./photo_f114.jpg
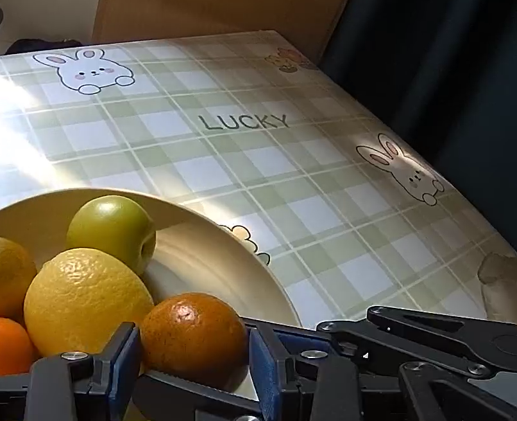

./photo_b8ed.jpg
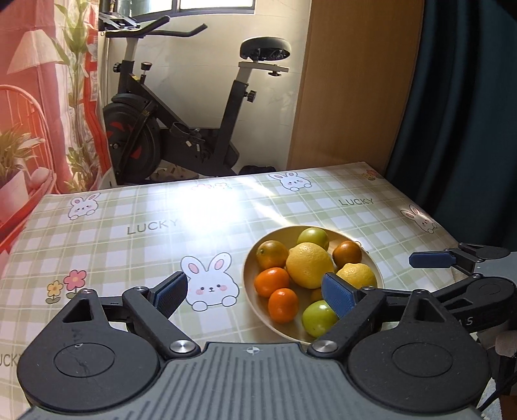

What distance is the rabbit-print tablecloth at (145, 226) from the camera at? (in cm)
37.5cm

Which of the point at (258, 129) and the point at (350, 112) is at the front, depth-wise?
the point at (350, 112)

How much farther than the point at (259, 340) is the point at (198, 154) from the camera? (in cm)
85.9cm

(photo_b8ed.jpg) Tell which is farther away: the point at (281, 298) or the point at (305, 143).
the point at (305, 143)

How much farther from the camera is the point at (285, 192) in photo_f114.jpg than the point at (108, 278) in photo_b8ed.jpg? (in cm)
7.8cm

